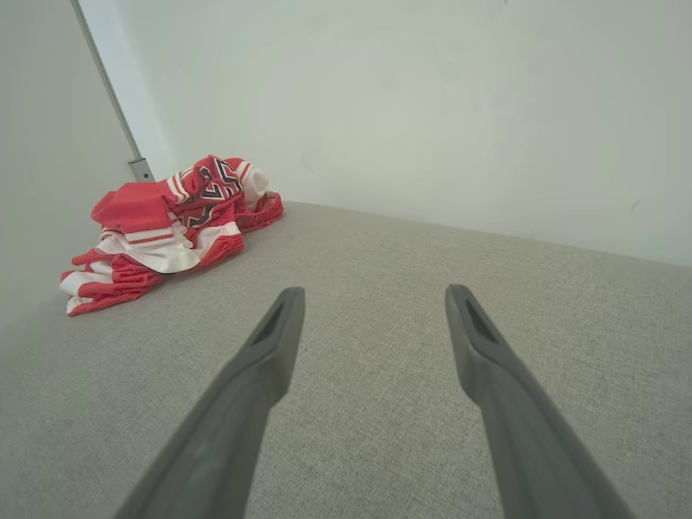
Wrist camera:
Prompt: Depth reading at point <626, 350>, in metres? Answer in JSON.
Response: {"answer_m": 0.20}

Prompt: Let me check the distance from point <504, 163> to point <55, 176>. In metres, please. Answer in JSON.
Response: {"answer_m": 1.04}

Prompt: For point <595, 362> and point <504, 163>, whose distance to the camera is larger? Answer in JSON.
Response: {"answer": "point <504, 163>"}

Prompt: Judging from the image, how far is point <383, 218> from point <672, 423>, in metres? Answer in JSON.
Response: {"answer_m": 0.37}

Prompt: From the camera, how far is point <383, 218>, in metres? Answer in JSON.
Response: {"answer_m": 0.48}

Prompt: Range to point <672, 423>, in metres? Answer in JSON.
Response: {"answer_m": 0.16}

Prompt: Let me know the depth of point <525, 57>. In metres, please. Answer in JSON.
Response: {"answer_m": 0.44}

